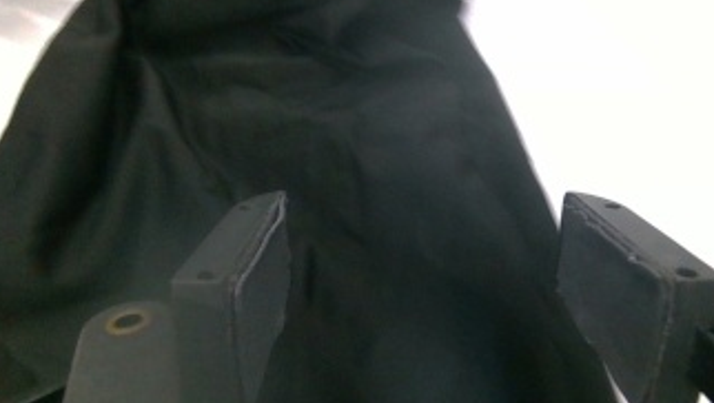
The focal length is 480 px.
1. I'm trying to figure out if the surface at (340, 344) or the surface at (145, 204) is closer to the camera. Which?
the surface at (340, 344)
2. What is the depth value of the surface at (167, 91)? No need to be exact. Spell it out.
twenty centimetres
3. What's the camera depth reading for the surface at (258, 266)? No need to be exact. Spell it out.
eight centimetres
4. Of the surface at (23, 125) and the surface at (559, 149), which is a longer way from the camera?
the surface at (23, 125)
